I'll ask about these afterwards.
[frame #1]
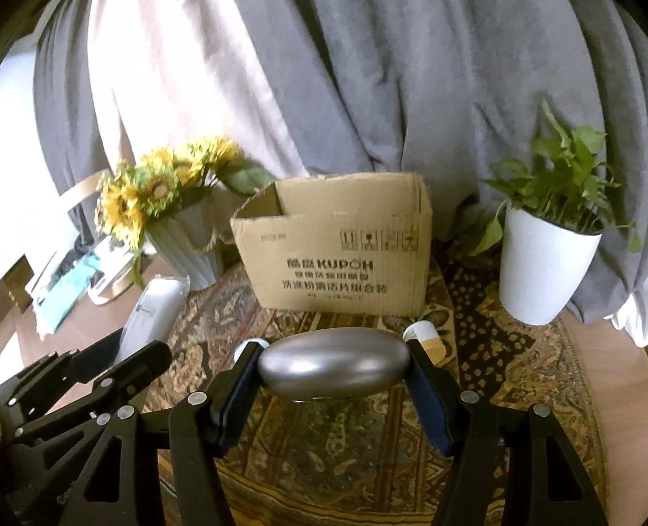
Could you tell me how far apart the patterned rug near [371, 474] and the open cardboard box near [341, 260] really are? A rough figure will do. about 224 mm
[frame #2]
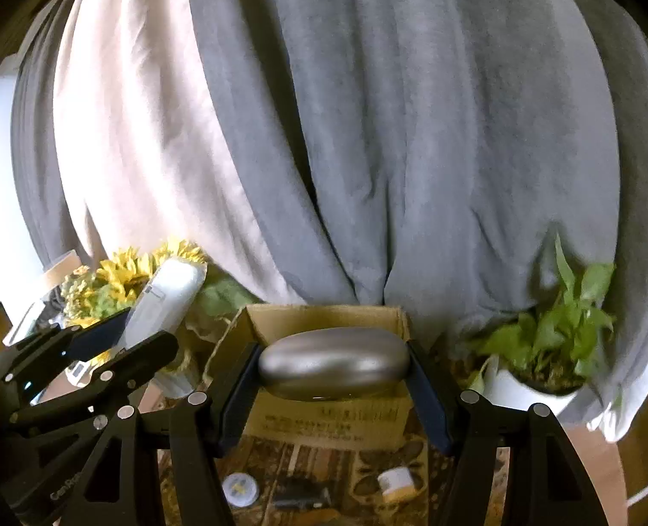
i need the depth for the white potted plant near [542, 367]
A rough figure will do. about 217 mm
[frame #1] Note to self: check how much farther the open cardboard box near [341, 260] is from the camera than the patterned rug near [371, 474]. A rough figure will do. about 118 mm
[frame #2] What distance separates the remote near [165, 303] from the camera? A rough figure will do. about 130 mm
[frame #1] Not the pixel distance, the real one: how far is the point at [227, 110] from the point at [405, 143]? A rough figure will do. about 300 mm
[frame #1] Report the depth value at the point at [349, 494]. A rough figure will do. about 161 mm
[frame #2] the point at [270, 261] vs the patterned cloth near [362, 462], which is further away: the point at [270, 261]
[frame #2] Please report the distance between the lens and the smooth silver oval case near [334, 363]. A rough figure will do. about 86 mm
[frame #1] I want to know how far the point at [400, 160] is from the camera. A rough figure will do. about 382 mm
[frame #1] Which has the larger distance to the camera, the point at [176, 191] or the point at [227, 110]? the point at [227, 110]
